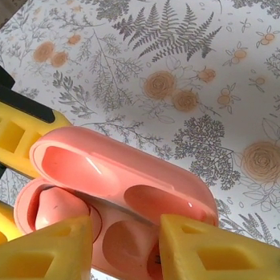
Compute the up-down displacement of the open case at (108, 174) from the gripper's pointing axis in the tool frame. In inches, please.
up: 0.6 in

The gripper needs to line up with the open case at (108, 174); what side-to-side move does that take, in inches?
left: 0.2 in

What's the distance from my viewpoint to the open case at (108, 174), in inches?
3.6 in

